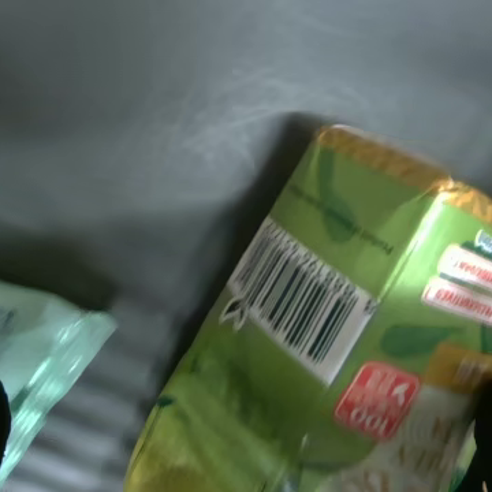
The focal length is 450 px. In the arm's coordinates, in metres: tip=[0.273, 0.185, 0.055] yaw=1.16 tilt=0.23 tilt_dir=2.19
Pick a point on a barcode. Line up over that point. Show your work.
Barcode: at (309, 308)
Spot straight below the gripper: (229, 403)
Offset right in the image: about 0.014 m
Offset up in the image: about 0.026 m
Image right, in the arm's axes = (cos(yaw), sin(yaw)) = (cos(1.16), sin(1.16)) = (0.399, 0.917)
Image up, in the arm's axes = (-sin(yaw), cos(yaw)) = (-0.917, 0.399)
Move = offset right * image right + offset up * image up = 0.014 * (0.399, 0.917) + 0.026 * (-0.917, 0.399) = (-0.018, 0.023) m
New position = tip + move = (0.273, 0.185) + (-0.018, 0.023) = (0.255, 0.208) m
Length of the move = sqrt((-0.018)^2 + 0.023^2) = 0.029 m
Lined up before the move (within 0.02 m)? 0.029 >= 0.02, so no
